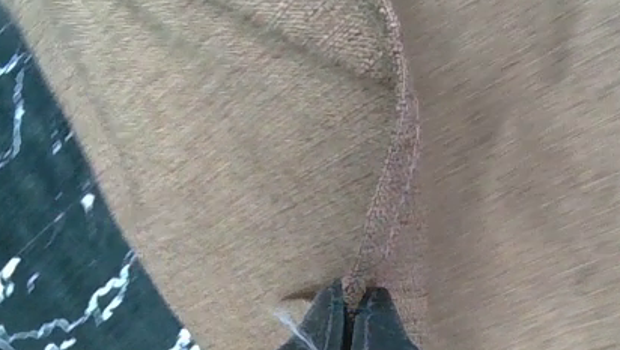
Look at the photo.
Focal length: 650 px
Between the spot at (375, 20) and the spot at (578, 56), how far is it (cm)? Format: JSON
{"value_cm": 6.7}
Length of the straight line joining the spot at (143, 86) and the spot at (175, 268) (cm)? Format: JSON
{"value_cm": 7.4}
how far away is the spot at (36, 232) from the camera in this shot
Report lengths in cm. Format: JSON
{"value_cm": 30.2}
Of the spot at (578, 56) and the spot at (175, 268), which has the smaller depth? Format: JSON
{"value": "spot at (578, 56)"}
